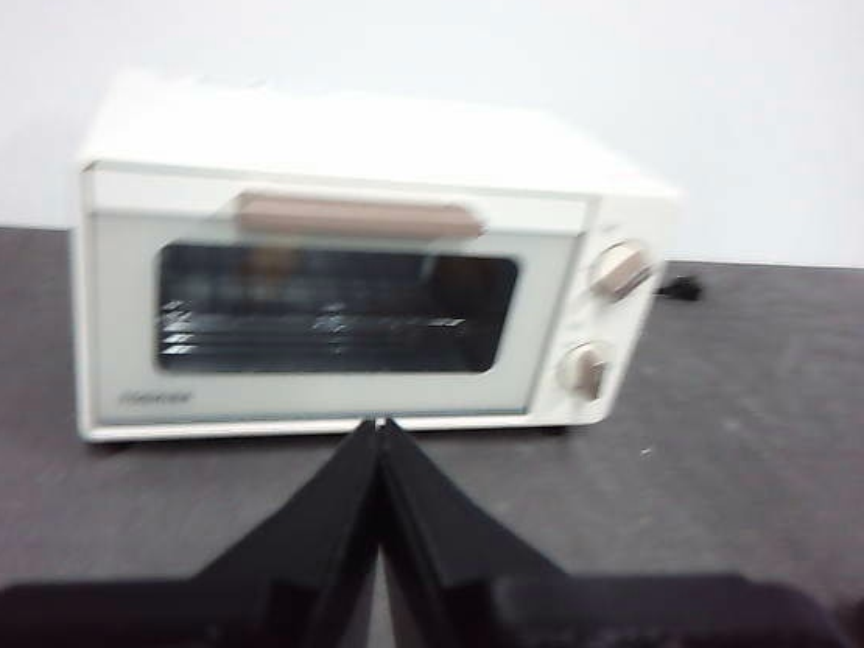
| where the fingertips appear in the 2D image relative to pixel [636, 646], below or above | Above. |
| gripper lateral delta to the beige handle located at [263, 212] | Left: 5.9 cm. |
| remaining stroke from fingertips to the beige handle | 24.4 cm. |
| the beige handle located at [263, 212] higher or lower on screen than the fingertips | Higher. |
